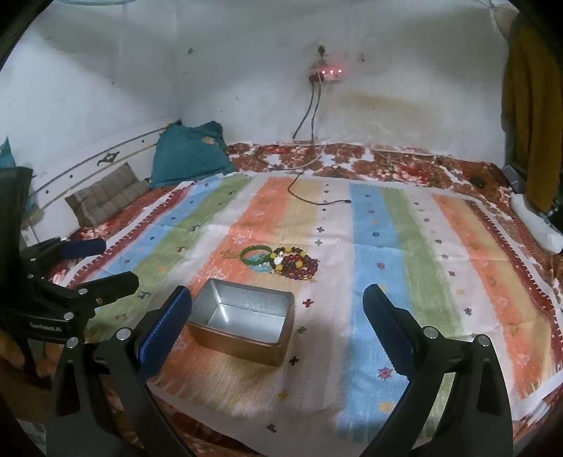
- the spot at (379,347) depth: 26 centimeters
- the spot at (312,391) distance from lens: 22 centimeters
- the spot at (192,316) depth: 28 centimeters
- how much farther the spot at (233,187) is than the spot at (411,310): 48 centimeters
- the spot at (347,92) → the spot at (188,63) length: 100 centimeters
- the spot at (347,92) depth: 89 centimeters
- the spot at (188,63) depth (from camera): 98 centimeters
- 3D distance between the spot at (192,316) and the spot at (411,310): 36 centimeters
